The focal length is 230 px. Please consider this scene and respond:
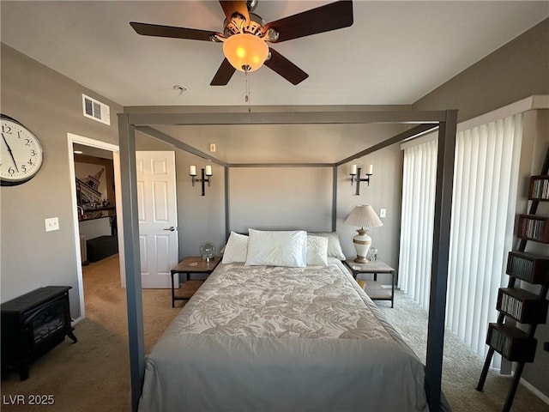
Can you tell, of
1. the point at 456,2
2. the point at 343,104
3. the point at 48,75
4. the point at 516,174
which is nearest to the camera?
the point at 456,2

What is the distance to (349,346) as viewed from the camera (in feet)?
4.21

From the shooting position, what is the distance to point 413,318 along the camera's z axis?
260 cm

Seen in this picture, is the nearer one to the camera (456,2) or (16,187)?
(456,2)

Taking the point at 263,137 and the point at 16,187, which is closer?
the point at 16,187

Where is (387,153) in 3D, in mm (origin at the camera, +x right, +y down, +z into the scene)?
(1593, -745, 3232)

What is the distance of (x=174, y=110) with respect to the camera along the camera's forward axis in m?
3.20

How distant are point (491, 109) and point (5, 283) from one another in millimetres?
4269

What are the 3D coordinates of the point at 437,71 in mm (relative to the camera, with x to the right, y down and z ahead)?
(1608, -1321, 2252)

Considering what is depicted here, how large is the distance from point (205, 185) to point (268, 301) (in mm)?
2116

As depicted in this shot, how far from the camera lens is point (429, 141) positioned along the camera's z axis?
266 cm

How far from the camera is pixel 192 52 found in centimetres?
194

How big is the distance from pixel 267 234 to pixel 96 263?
3.92 metres

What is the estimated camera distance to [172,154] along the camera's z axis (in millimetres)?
3205

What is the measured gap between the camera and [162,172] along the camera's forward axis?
3264 mm

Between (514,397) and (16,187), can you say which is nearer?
(514,397)

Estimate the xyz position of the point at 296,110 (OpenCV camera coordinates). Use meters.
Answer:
(0.30, -1.29, 3.09)

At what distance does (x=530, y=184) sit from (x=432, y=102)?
1507 millimetres

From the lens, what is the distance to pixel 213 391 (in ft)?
3.98

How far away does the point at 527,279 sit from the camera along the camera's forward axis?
1497 millimetres

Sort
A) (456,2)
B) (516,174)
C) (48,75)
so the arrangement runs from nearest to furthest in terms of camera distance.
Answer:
(456,2) < (516,174) < (48,75)

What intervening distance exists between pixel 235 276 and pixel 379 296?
5.69ft

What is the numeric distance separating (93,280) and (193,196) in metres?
2.21
